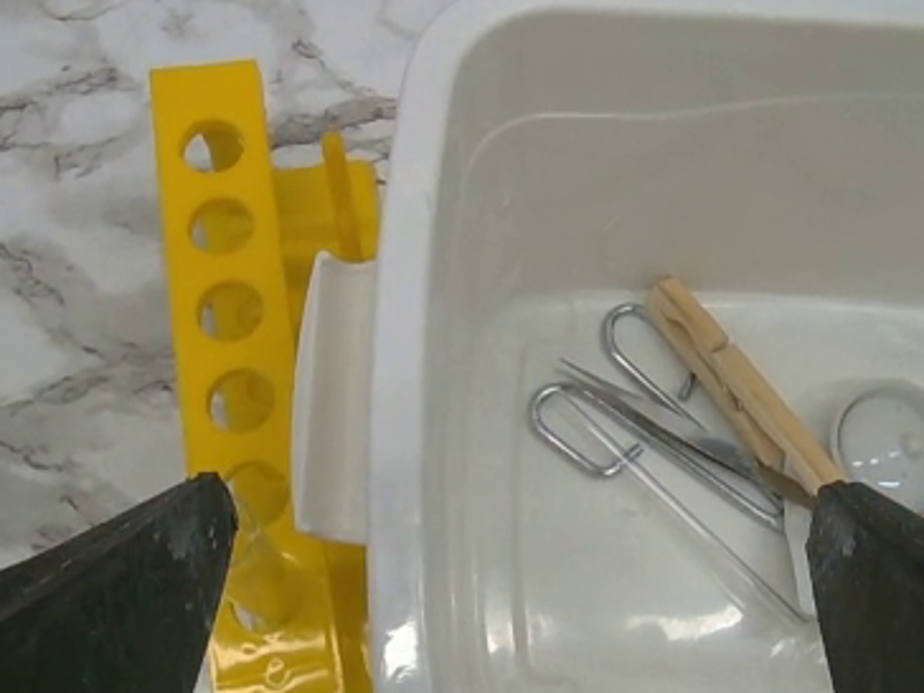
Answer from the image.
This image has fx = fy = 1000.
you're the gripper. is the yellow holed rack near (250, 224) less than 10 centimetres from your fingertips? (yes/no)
no
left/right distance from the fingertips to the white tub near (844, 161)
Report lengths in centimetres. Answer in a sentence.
Laterally, the white tub near (844, 161) lies away from the gripper tips by 10.3 centimetres right.
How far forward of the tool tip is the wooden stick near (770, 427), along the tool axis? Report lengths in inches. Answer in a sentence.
Ignoring sideways offset, the wooden stick near (770, 427) is ahead of the fingertips along the approach axis by 6.6 inches.
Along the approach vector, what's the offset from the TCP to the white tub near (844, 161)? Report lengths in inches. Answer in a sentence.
In the gripper's forward direction, the gap from the tips to the white tub near (844, 161) measures 7.8 inches.
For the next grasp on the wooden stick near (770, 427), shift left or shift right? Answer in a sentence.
With respect to the fingers, the wooden stick near (770, 427) is located on the right.
